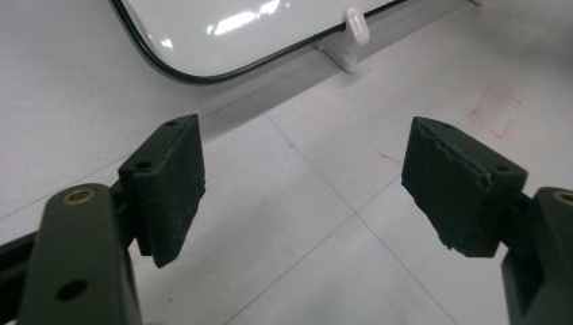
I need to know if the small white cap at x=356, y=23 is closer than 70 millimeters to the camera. no
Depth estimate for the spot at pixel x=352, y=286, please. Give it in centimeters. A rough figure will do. 13 centimeters
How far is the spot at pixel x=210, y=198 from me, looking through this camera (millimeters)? 142 millimeters
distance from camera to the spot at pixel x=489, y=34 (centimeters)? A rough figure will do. 24 centimeters
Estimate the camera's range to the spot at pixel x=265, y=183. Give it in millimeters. 150 millimeters
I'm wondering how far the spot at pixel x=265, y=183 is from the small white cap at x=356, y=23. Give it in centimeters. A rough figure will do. 11 centimeters
